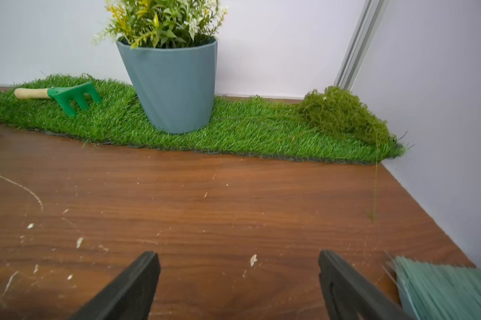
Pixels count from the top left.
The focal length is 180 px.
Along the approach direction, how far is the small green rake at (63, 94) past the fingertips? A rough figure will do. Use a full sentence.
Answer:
Ignoring sideways offset, the small green rake at (63, 94) is ahead of the fingertips along the approach axis by 25cm.
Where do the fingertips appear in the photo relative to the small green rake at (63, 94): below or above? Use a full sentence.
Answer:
The fingertips appear below the small green rake at (63, 94) in the photo.
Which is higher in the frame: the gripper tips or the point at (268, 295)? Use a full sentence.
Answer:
The gripper tips are higher in the frame.
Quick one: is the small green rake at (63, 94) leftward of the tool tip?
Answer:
Yes.
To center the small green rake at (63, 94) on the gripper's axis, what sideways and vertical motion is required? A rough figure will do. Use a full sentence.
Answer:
The alignment correction needed for the small green rake at (63, 94) in gripper coordinates is 29cm to the left and 4cm up.
